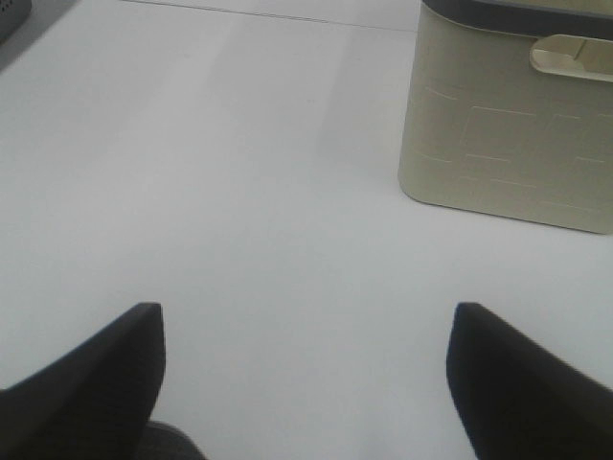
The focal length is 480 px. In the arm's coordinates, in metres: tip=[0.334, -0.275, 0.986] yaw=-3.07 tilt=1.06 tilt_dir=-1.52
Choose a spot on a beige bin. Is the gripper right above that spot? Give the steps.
Beige bin: pixel (508, 126)
Spot straight below the gripper: below the picture
Error right in the picture ≈ 0.167 m
Error up in the picture ≈ 0.239 m
Picture right, in the arm's axes = (cos(yaw), sin(yaw)) = (cos(-3.07), sin(-3.07)) = (-0.997, -0.072)
Picture up, in the arm's axes = (-sin(yaw), cos(yaw)) = (0.072, -0.997)
Move = error right · picture right + error up · picture up = 0.167 · (-0.997, -0.072) + 0.239 · (0.072, -0.997) = (-0.149, -0.250) m
New position = tip + move = (0.334, -0.275) + (-0.149, -0.250) = (0.185, -0.525) m
Length of the move = √((-0.149)² + (-0.250)²) = 0.291 m
Lined up (within 0.02 m)? 0.291 ≥ 0.02, so no
